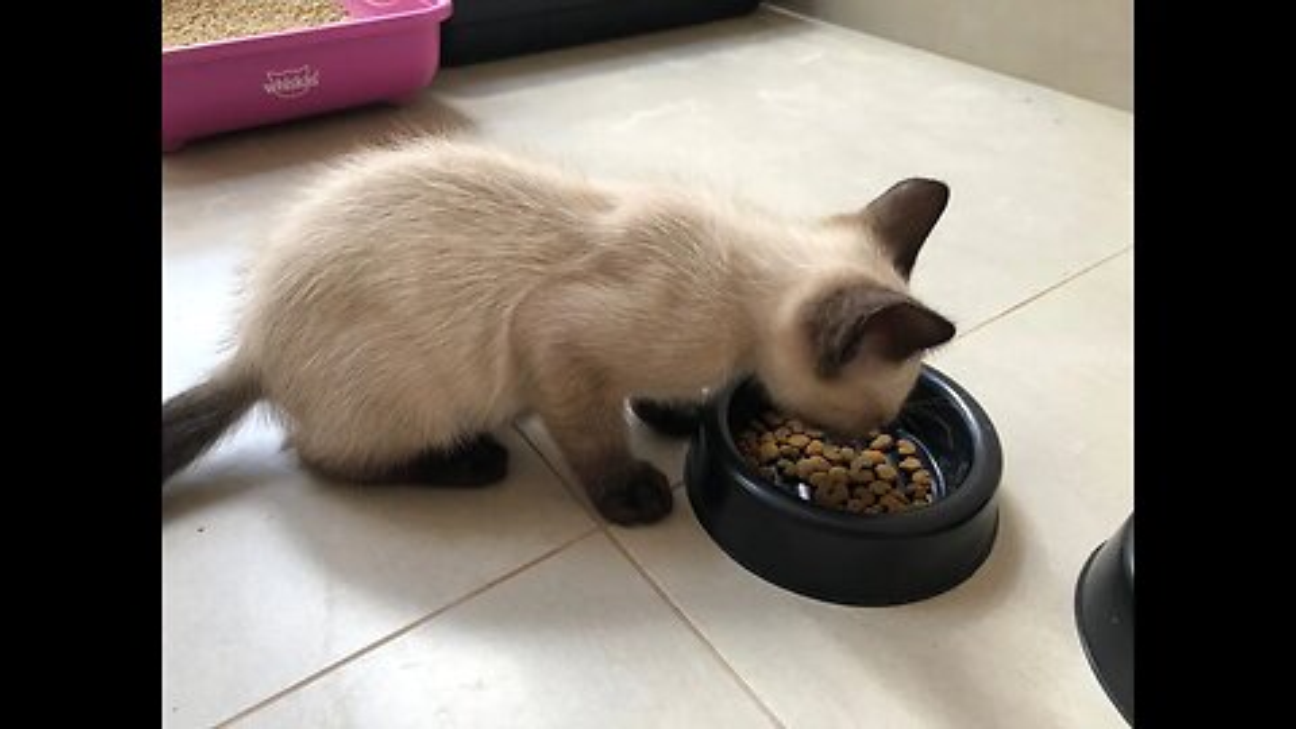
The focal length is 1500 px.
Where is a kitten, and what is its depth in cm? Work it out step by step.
Location: (552, 319)
Opposite edges: (163, 406), (946, 319)
Apparent size = sqrt((946 - 163)^2 + (406 - 319)^2) = 788 px
True size ≈ 38.3 cm
Depth = focal length * true size / apparent size = 1500 * 38.3 / 788 = 72.9 cm
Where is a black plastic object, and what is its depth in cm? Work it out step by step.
Location: (849, 535)
Opposite edges: (695, 506), (997, 506)
Apparent size = 997 - 695 = 302 px
True size ≈ 14.4 cm
Depth = focal length * true size / apparent size = 1500 * 14.4 / 302 = 71.5 cm
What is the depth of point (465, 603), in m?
0.71
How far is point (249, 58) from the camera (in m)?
1.05
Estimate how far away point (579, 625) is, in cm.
70.7
